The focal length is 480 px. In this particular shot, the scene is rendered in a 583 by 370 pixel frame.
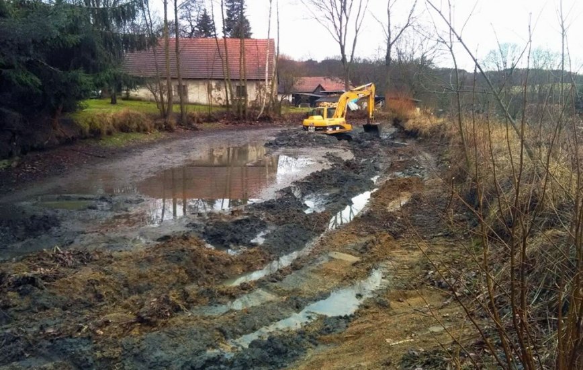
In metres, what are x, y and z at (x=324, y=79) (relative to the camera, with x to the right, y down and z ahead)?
(4.45, -14.44, 65.31)

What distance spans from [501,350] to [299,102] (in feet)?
178

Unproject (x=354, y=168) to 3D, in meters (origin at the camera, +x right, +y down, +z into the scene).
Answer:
(2.31, -0.60, 17.45)

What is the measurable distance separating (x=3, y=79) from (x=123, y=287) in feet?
35.4

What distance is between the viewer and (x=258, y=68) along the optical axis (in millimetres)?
43312

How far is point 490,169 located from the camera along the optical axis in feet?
29.6

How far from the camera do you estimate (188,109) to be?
115ft

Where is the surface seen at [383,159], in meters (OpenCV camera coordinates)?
(3.91, -1.10, 20.39)

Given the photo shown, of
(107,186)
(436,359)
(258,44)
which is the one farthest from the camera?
(258,44)

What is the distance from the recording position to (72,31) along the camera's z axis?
16.4m

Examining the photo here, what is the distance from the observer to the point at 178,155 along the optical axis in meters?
20.5

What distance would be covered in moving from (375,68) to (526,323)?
2101 inches

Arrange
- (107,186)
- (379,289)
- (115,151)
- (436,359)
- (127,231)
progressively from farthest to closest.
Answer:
(115,151) > (107,186) > (127,231) > (379,289) > (436,359)

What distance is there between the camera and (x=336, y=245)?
29.3ft

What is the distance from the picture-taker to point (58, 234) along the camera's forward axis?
8.96 meters

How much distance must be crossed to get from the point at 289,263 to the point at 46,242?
4359mm

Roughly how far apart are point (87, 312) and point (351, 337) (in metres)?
3.25

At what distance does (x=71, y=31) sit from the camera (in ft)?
53.8

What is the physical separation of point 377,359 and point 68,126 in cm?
1767

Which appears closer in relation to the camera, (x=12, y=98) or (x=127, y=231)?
(x=127, y=231)

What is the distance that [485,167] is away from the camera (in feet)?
28.6

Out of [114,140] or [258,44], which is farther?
[258,44]

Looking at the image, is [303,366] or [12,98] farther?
[12,98]
